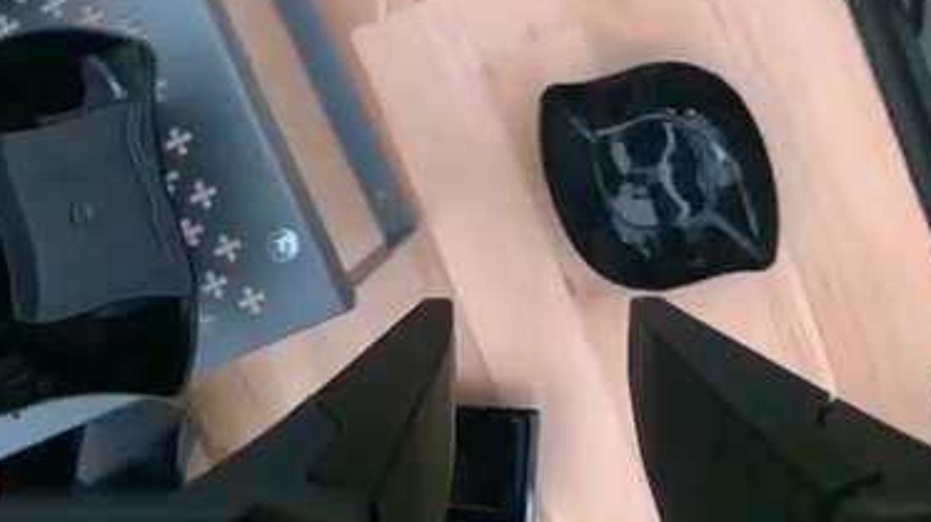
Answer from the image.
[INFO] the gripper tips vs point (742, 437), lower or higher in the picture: higher
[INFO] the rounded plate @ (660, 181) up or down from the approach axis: down
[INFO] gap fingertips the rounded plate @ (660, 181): 9.0 in
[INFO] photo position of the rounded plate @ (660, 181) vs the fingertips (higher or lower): higher
